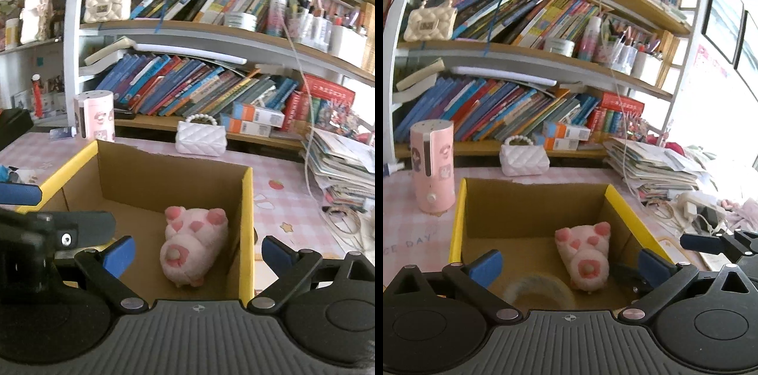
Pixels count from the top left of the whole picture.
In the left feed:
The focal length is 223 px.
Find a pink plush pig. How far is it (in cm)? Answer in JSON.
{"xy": [193, 244], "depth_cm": 25.2}
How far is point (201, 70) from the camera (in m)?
0.577
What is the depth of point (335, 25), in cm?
38.5
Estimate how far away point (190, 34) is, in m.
0.547
